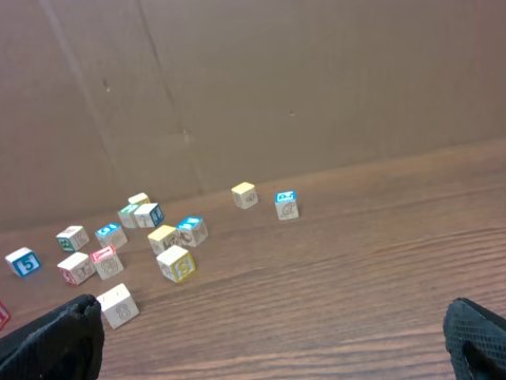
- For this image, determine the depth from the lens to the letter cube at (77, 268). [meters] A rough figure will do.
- About 0.45 meters
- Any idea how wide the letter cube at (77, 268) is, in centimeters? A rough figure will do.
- About 4 centimeters
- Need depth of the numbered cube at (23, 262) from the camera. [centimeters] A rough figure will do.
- About 51 centimeters
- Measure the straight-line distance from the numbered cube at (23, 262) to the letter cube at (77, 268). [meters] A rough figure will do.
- About 0.13 meters
